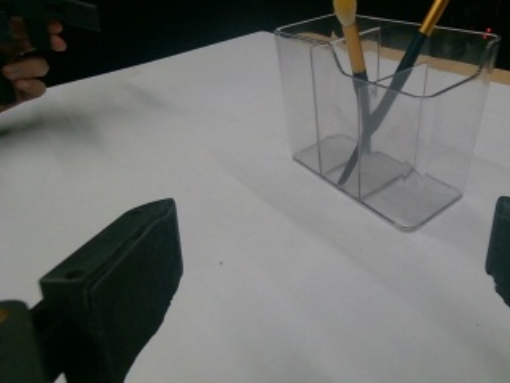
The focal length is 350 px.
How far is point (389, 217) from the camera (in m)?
0.214
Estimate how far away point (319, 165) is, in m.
0.257
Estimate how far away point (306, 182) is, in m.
0.260
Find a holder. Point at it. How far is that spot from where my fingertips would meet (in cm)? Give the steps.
Where the fingertips would meet: pixel (331, 218), depth ~ 11.2 cm
Holder: pixel (383, 139), depth ~ 18.8 cm
Forward = object depth - fingertip depth = 18.8 - 11.2 = 7.6 cm
Right of the fingertips ~ 3.4 cm
Down from the fingertips ~ -3.7 cm
Total distance = sqrt(forward**2 + right**2 + down**2) = sqrt(7.6**2 + 3.4**2 + (-3.7)**2) = 9.1 cm
